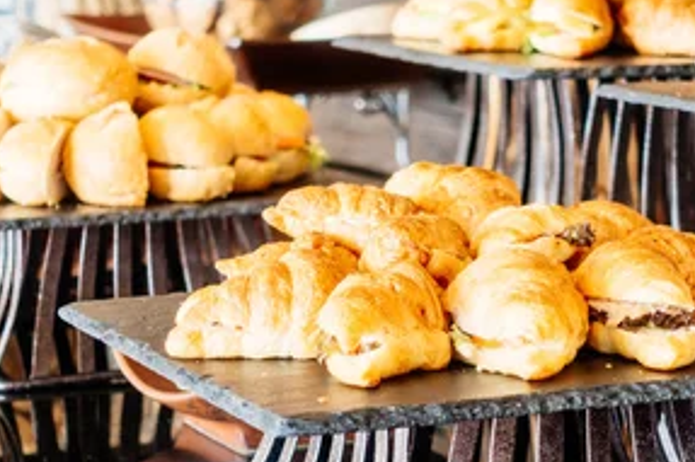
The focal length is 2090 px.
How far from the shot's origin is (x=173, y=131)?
98.1 inches

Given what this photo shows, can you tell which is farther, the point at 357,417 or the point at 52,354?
the point at 52,354

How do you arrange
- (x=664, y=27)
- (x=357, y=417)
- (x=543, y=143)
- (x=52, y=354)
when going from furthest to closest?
(x=543, y=143) > (x=664, y=27) > (x=52, y=354) > (x=357, y=417)

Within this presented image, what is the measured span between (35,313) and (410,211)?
87 centimetres

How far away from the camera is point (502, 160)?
11.2 ft

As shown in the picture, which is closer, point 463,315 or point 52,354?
point 463,315

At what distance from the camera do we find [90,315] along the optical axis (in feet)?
5.96

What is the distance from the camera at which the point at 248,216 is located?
8.45 feet

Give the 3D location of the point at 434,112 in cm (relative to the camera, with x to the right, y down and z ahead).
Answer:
(22, -30, 521)

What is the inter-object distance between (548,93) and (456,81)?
4.84 ft

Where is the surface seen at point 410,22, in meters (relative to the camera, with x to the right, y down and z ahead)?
(0.10, -0.35, 3.47)

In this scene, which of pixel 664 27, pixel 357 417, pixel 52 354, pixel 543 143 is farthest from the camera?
pixel 543 143

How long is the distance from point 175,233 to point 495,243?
971 millimetres

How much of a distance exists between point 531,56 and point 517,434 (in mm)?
1572

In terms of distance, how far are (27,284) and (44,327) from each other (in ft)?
0.23

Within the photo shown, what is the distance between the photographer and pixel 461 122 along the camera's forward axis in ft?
16.5

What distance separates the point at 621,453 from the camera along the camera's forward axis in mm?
1962

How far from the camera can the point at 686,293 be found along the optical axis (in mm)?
1570

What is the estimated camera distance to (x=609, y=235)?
5.79 feet

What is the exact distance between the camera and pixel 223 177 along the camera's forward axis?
8.22ft

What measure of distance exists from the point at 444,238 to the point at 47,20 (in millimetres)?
3674

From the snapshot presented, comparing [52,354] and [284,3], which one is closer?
[52,354]

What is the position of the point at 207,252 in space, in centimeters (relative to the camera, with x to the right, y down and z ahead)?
(-17, 3, 256)
